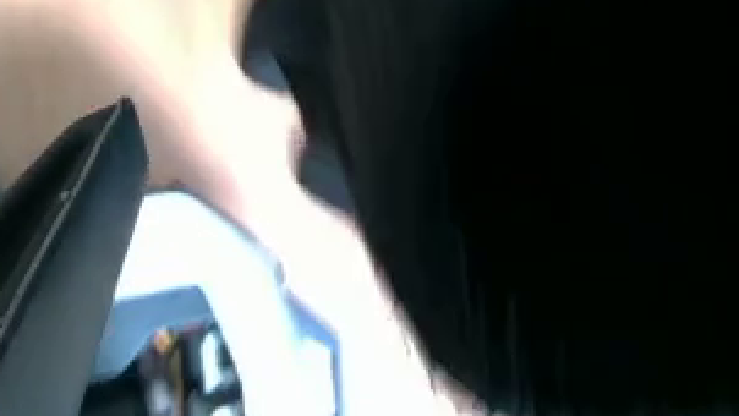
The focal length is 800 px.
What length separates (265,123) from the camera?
1.148 metres

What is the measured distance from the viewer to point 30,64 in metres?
0.988

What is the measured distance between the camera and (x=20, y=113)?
988 millimetres

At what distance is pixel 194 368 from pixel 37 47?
0.441 metres

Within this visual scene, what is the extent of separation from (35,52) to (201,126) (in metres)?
0.230

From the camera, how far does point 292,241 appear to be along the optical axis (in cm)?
119.1

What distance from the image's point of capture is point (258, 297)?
0.879 metres

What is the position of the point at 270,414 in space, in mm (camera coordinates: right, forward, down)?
(-108, 902, 226)

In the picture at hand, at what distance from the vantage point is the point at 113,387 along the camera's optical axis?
854 millimetres

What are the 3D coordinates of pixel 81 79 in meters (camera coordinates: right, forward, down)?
(-0.365, 1.018, -0.165)

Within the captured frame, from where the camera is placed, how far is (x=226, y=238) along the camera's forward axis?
2.831ft

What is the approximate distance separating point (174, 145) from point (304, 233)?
0.777 ft

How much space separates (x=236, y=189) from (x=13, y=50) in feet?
1.112

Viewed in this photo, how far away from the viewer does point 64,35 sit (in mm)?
1003

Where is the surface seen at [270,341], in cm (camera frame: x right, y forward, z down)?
(-10.6, 88.2, 14.3)

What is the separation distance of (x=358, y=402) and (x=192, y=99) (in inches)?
21.24

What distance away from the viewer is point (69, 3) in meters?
1.003
